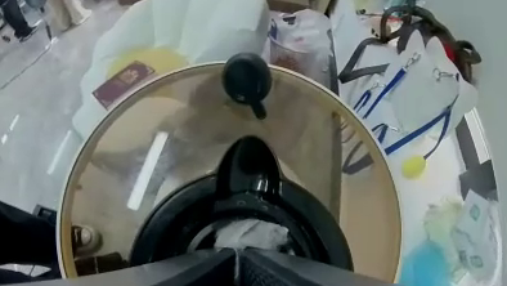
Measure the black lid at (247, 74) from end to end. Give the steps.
Physical span ≈ 9.0 cm
Edges: (242, 103), (252, 53)
Span in pixels = √((252 - 242)² + (103 - 53)²) = 51 px
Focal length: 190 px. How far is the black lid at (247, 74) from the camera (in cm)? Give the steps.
Depth = focal length × physical span / span in pixels = 190 × 9.0 / 51 = 33.5 cm
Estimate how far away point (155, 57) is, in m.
0.77
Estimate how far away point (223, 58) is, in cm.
56.1
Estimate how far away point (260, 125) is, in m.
0.37
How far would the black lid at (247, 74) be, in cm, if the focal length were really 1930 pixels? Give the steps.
Depth = focal length × physical span / span in pixels = 1930 × 9.0 / 51 = 340.6 cm
